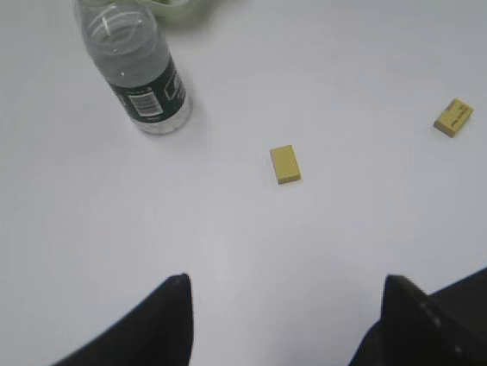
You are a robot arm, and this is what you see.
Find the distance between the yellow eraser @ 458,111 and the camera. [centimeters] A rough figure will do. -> Approx. 40 cm
